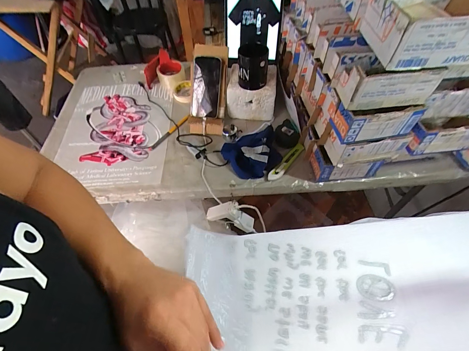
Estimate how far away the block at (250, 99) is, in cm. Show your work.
Edge pixels: (268, 65), (268, 121)
Physical size across the view ≈ 17.4 cm
Size in the image = 121 - 65 = 56 px
Focal length ≈ 260 px
Distance from the camera = focal length · physical size / size in the image = 260 · 17.4 / 56 = 80.8 cm
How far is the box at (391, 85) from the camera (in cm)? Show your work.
Edge pixels: (335, 87), (436, 87)
Physical size across the view ≈ 18.4 cm
Size in the image = 436 - 335 = 101 px
Distance from the camera = focal length · physical size / size in the image = 260 · 18.4 / 101 = 47.4 cm
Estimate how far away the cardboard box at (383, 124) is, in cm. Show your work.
Edge pixels: (329, 120), (418, 122)
Physical size across the view ≈ 18.1 cm
Size in the image = √((418 - 329)² + (122 - 120)²) = 89 px
Distance from the camera = focal length · physical size / size in the image = 260 · 18.1 / 89 = 52.9 cm
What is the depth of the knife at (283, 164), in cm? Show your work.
Edge pixels: (303, 145), (269, 181)
Physical size across the view ≈ 13.2 cm
Size in the image = √((303 - 269)² + (181 - 145)²) = 50 px
Distance from the camera = focal length · physical size / size in the image = 260 · 13.2 / 50 = 68.6 cm
